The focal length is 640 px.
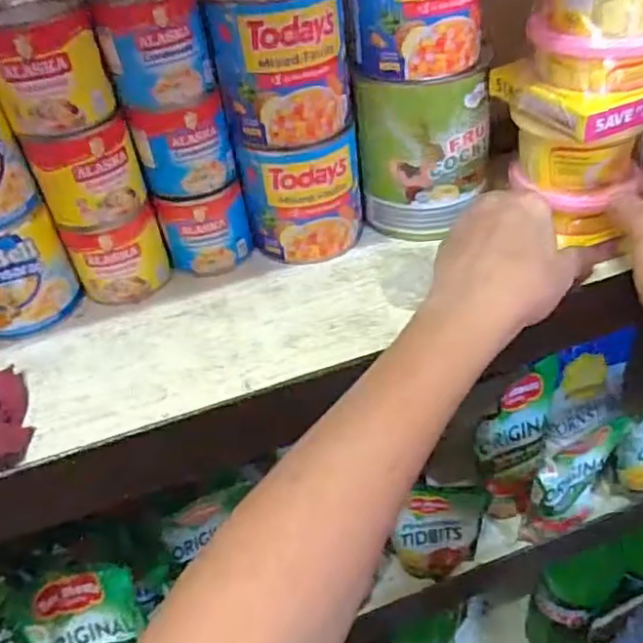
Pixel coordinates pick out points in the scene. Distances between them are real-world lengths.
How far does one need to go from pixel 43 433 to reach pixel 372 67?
29.6 cm

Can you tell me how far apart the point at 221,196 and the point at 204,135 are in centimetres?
4.6

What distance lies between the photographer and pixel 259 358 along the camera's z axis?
39.4 centimetres

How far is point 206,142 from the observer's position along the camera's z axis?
40.9cm

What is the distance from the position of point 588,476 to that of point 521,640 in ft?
1.479

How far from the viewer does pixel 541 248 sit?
33.2cm

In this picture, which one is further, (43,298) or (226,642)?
(43,298)

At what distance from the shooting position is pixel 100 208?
15.95 inches

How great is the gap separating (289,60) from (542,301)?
0.199 m

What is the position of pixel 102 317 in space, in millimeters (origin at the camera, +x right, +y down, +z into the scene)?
(-152, -3, 448)

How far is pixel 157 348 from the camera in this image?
41.3 centimetres

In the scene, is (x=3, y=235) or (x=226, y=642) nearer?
(x=226, y=642)

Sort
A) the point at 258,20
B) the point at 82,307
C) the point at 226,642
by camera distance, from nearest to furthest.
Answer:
the point at 226,642 < the point at 258,20 < the point at 82,307

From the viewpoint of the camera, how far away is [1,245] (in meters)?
0.393

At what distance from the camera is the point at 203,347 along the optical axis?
40.6 cm

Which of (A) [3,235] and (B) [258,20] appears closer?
(B) [258,20]

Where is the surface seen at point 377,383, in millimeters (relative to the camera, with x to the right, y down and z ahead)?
(26, 29, 298)

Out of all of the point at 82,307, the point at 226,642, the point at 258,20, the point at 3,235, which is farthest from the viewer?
the point at 82,307

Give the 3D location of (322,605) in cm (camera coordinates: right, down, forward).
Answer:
(0.0, 11.2, 25.4)

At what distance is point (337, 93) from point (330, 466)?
0.805 feet

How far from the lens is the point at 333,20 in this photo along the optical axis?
373mm

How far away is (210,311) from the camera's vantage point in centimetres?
43.5

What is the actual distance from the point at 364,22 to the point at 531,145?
131 millimetres
